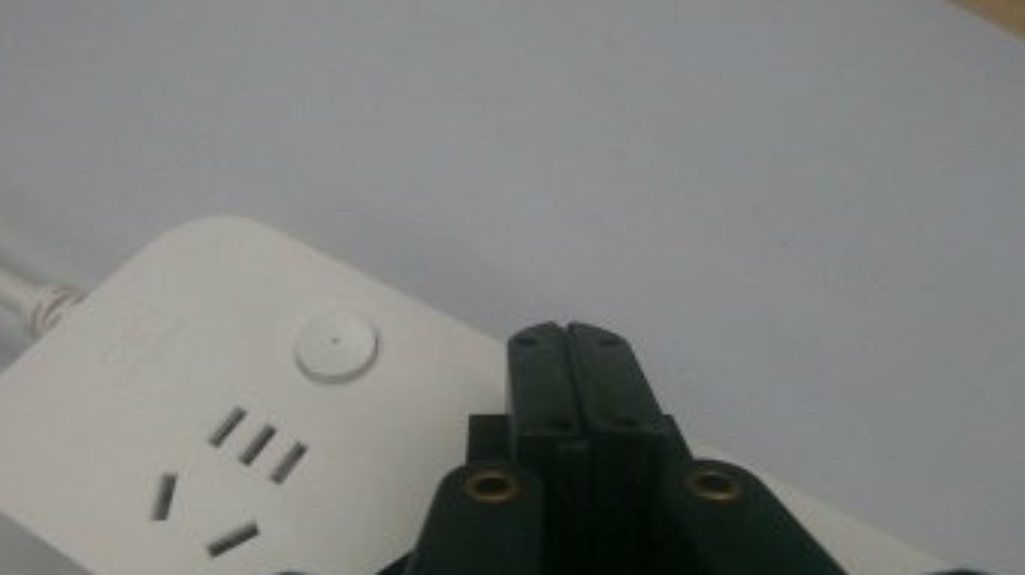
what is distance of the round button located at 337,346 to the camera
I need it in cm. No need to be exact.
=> 12
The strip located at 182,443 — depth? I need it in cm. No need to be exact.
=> 11
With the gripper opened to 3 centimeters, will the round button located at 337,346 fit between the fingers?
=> Yep
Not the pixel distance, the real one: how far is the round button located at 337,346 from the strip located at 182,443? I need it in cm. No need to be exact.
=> 3
